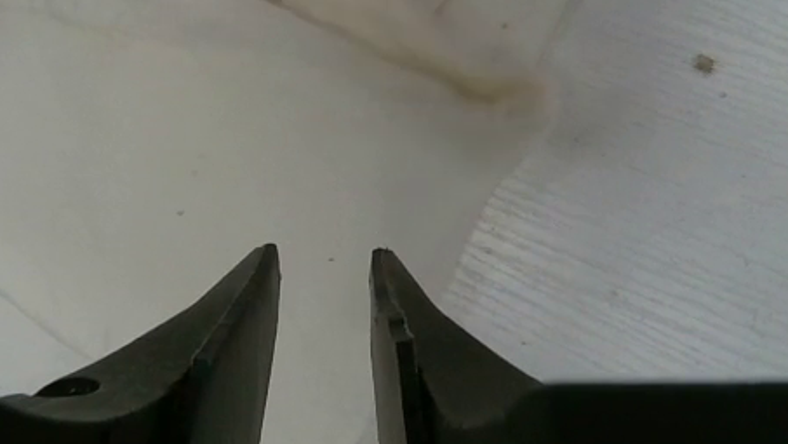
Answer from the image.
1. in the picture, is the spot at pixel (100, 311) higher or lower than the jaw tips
lower
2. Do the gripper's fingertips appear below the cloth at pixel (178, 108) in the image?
yes
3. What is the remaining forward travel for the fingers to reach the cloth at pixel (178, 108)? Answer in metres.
0.117 m
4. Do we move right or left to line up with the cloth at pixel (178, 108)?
left
